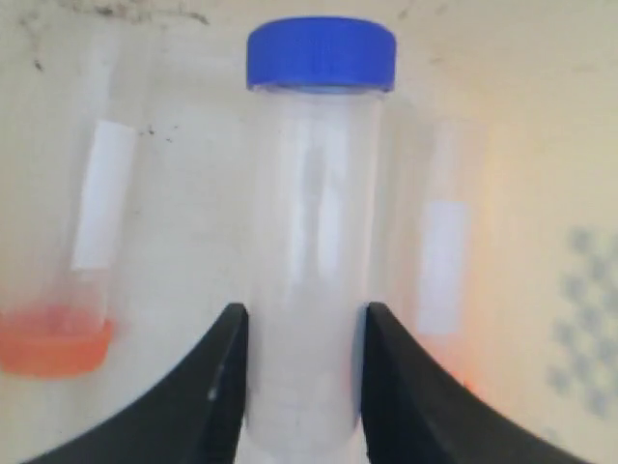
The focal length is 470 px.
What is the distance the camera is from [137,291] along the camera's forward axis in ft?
0.530

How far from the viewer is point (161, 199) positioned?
15.9 centimetres

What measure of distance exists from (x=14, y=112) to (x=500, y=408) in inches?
6.77

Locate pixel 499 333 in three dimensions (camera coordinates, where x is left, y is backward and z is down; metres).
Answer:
(-0.059, -0.148, 0.037)

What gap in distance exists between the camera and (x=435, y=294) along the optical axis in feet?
0.533

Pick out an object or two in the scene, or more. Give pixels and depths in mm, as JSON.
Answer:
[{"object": "orange-capped tube", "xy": [68, 290], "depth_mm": 155}, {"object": "blue cap", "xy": [322, 56], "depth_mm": 75}]

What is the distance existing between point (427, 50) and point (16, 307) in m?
0.151

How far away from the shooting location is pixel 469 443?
0.063m

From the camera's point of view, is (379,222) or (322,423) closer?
(322,423)

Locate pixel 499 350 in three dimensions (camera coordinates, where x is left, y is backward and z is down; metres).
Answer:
(-0.059, -0.147, 0.042)

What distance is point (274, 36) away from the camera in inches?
3.09

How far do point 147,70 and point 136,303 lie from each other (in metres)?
0.077

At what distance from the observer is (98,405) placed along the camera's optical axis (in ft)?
0.539

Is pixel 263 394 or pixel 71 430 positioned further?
pixel 71 430

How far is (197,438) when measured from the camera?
6.4cm

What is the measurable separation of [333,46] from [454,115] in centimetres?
9.4

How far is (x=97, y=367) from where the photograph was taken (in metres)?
0.163
